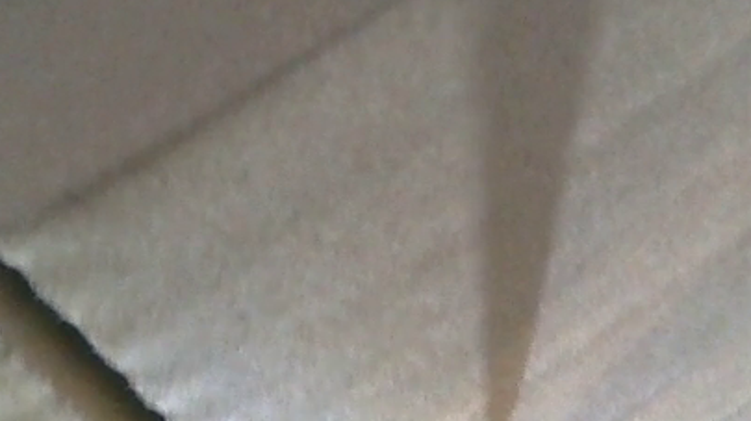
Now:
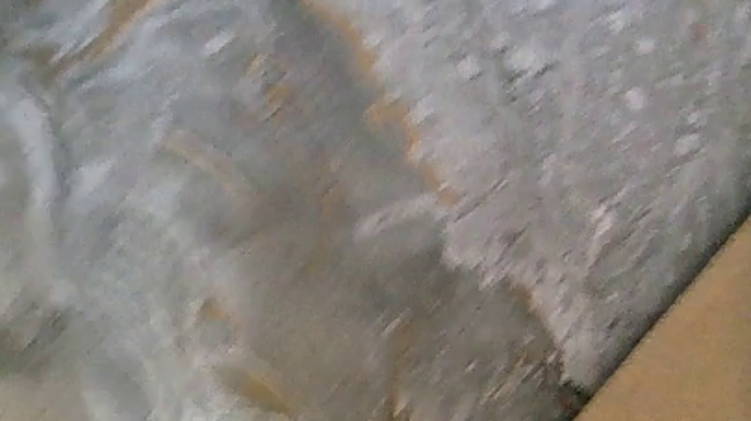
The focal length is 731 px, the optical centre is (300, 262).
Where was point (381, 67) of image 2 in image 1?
out of view
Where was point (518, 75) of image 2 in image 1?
out of view
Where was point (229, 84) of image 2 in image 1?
out of view
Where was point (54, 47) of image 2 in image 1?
out of view
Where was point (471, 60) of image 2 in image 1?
out of view
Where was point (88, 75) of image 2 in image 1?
out of view
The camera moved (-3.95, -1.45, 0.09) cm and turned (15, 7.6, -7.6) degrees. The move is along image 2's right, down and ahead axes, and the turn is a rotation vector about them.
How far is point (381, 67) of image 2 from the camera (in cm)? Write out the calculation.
Match in image 1: out of view, so can't triangulate
Depth ≈ 8.6 cm
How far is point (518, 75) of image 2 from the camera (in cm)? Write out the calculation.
Match in image 1: out of view, so can't triangulate
Depth ≈ 9.5 cm
